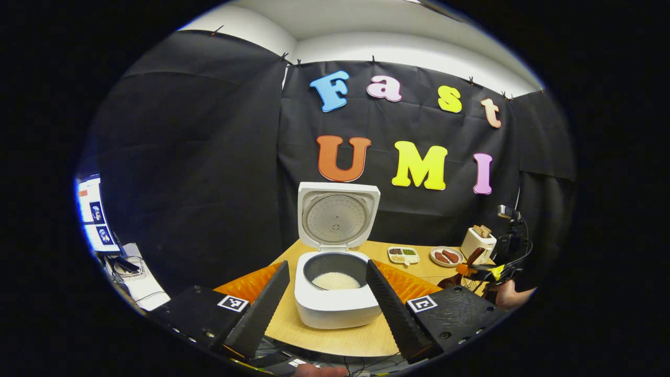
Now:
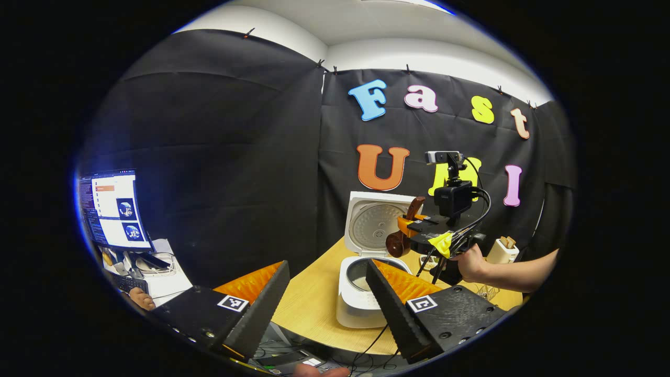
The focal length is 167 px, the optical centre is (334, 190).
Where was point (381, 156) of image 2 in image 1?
[341, 147]
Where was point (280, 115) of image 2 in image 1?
[238, 109]
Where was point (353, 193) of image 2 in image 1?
[302, 184]
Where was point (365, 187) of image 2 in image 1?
[326, 179]
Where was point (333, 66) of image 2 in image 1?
[297, 59]
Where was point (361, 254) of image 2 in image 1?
[320, 249]
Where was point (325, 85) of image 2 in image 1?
[287, 78]
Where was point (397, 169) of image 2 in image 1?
[358, 159]
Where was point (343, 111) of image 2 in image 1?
[304, 103]
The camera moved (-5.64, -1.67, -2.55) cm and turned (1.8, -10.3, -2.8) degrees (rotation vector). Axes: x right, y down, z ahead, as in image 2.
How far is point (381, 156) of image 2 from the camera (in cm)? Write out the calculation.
Same point in image 1: (341, 147)
Lens distortion: too large to triangulate
Depth ≈ 91.3 cm
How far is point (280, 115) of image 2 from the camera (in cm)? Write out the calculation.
Same point in image 1: (238, 109)
Lens distortion: too large to triangulate
Depth ≈ 76.5 cm
